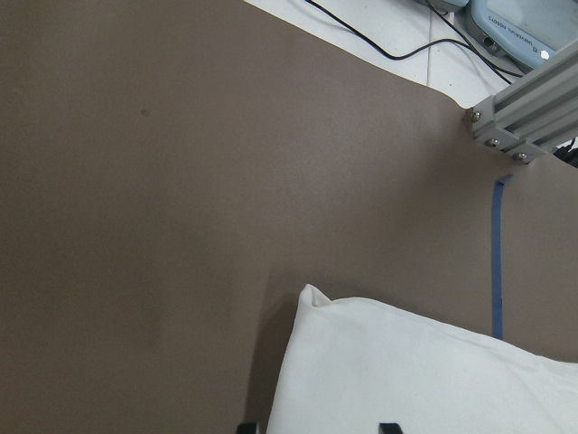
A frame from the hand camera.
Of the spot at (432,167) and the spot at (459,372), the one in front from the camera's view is the spot at (459,372).
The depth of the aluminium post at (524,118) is 0.32 metres.
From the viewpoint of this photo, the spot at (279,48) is 0.30 metres away.
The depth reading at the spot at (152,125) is 0.25 metres.
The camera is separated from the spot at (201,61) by 0.27 metres.
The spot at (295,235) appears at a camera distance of 0.26 metres.
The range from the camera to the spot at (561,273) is 0.36 metres.
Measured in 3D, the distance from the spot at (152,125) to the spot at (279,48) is 0.12 metres.
